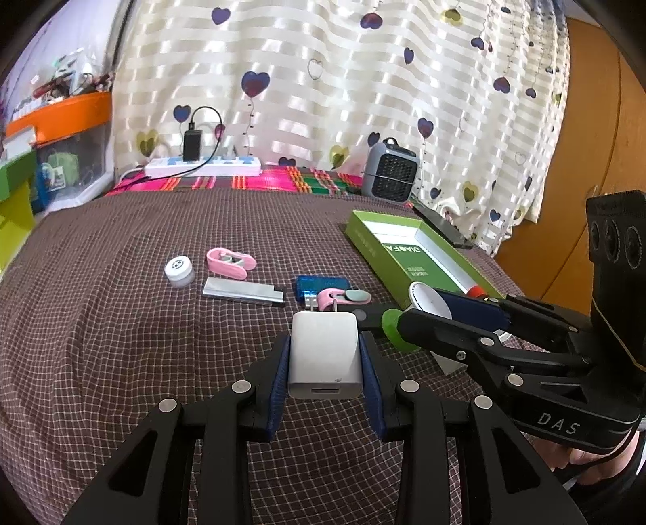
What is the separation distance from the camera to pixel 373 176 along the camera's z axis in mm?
474

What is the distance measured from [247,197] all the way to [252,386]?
37.0cm

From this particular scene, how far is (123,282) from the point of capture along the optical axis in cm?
19.1

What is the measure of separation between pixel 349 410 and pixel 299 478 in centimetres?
6.2

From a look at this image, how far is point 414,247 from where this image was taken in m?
0.382

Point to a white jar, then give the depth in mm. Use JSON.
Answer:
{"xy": [179, 271], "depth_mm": 198}

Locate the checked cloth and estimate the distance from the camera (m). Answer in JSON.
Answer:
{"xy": [121, 323], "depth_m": 0.158}

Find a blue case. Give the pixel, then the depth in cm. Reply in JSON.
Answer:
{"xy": [321, 285], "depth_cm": 23.9}

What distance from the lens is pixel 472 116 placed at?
1.820 feet

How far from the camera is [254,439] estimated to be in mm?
63

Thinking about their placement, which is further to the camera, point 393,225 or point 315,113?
point 315,113

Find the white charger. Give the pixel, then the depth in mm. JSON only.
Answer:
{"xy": [324, 354], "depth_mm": 104}

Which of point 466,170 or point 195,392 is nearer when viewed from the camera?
point 195,392

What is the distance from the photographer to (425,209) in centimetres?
55.3

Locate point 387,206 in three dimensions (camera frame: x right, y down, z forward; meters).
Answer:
(0.137, -0.144, 0.499)

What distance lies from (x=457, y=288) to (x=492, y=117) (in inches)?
27.00

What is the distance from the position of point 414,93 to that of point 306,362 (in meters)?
0.726

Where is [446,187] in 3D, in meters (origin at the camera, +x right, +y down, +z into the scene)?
(0.427, -0.298, 0.742)

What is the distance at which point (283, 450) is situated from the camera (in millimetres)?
125

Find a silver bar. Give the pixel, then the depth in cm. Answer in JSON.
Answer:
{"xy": [242, 292], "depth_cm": 21.3}

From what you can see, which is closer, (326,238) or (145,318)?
(145,318)

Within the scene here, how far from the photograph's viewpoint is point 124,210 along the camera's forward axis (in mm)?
281
